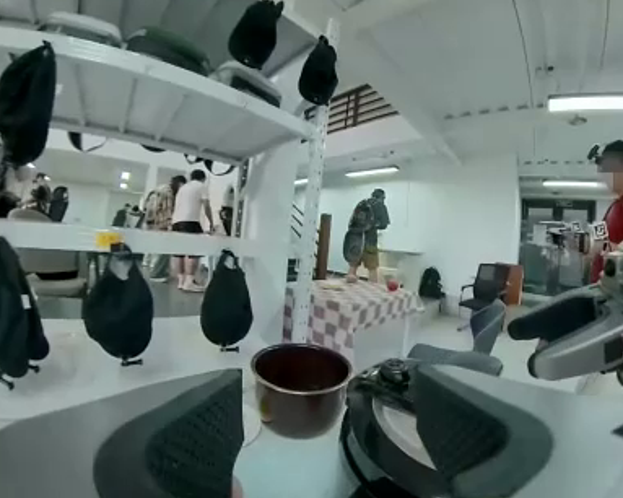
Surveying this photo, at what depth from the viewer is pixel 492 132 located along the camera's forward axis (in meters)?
2.799

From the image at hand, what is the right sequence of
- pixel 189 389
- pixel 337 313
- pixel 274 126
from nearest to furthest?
pixel 189 389 → pixel 274 126 → pixel 337 313

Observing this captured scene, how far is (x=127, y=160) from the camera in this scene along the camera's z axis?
15.463 feet

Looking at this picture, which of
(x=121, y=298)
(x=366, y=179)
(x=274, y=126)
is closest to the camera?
(x=121, y=298)

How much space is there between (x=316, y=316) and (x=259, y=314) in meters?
0.302

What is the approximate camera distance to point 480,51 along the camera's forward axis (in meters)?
1.543

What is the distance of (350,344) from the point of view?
1.101 metres

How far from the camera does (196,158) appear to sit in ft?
3.817

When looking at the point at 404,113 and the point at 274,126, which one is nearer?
the point at 274,126

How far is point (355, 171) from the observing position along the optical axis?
507.5 centimetres

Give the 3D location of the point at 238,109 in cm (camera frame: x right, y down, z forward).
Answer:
(-22.1, -41.1, 66.3)

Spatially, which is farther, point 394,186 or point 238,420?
point 394,186

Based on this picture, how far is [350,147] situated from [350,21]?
2679 mm

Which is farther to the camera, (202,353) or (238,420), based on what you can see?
(202,353)

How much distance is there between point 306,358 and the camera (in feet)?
1.968

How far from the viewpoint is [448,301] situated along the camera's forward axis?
381.0 centimetres

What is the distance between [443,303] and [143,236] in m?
4.381

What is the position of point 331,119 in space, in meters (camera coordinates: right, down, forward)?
(0.360, -2.573, 4.535)

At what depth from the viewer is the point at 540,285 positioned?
3703 millimetres

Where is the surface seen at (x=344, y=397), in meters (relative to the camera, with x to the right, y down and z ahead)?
(0.063, 0.306, 0.455)

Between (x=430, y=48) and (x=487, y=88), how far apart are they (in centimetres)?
88.7

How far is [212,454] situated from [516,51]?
286.2 cm

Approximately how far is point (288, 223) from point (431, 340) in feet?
7.882
